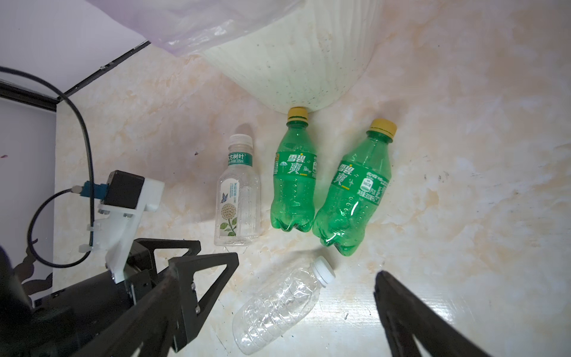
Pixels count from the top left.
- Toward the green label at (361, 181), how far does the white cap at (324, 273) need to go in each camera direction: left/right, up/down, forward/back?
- right: 3.4 cm, up: 11.4 cm, back: 3.5 cm
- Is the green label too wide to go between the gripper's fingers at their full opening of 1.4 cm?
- yes
